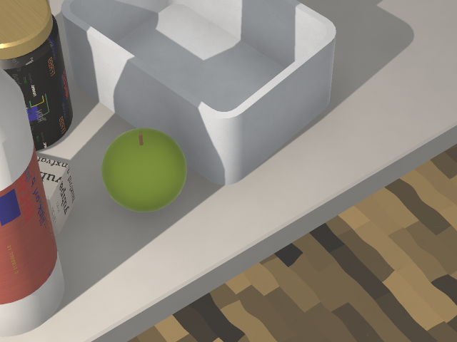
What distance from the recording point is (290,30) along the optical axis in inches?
34.17

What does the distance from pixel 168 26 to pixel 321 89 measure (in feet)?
0.533

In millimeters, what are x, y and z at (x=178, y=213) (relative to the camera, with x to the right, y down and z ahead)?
(-37, 32, 812)

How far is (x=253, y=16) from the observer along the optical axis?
892 millimetres

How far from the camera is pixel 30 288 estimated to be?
714 mm

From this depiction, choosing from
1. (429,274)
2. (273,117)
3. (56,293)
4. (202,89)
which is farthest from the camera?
(429,274)

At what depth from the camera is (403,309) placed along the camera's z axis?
5.221 ft

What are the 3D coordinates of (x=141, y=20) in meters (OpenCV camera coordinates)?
(-0.074, -0.129, 0.935)

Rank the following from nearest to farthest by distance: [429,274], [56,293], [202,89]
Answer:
[56,293], [202,89], [429,274]

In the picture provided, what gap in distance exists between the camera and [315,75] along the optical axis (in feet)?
2.726

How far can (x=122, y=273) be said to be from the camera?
0.777 meters

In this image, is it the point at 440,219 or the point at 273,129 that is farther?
the point at 440,219

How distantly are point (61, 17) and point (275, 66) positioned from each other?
0.642 ft

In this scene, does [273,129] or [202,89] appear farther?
[202,89]

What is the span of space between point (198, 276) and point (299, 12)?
223mm

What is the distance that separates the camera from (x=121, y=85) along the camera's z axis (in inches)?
33.12

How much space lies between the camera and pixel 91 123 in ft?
2.854

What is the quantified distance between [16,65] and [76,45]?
0.090 metres

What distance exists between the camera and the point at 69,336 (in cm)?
74.5

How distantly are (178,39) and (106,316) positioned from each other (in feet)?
0.908

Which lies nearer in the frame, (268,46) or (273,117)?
(273,117)

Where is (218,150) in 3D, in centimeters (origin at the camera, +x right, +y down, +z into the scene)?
(-0.7, -1.5, 79.9)

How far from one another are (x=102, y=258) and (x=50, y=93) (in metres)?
0.130
